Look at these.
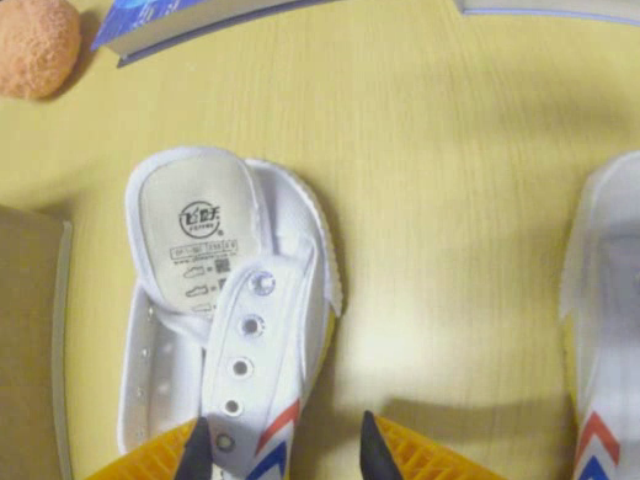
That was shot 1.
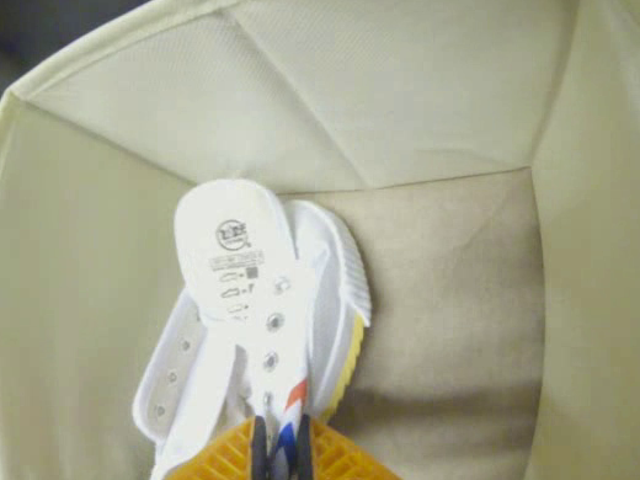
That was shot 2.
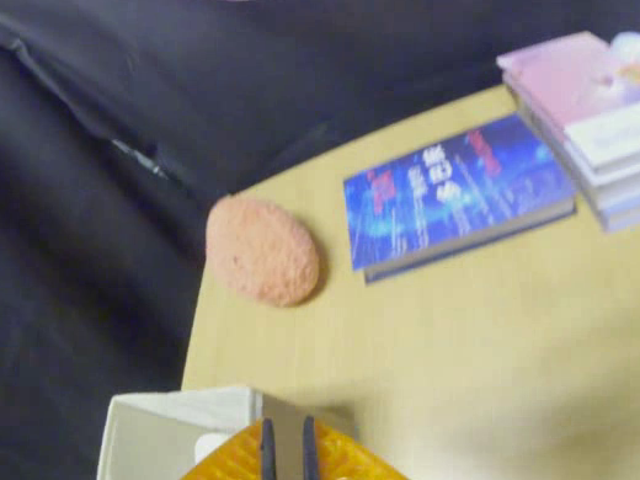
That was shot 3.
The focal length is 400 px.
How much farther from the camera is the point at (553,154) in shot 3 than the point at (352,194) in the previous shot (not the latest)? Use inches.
6.6 in.
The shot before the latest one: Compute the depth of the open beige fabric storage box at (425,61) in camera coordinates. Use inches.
~5.0 in.
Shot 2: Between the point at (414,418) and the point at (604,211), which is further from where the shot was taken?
The point at (414,418).
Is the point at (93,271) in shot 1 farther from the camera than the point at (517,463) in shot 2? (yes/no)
Yes.
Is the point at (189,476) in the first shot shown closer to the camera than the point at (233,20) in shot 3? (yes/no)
Yes.
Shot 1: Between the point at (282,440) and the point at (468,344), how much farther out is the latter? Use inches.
~1.9 in.
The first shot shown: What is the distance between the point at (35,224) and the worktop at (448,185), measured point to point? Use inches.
~11.0 in.
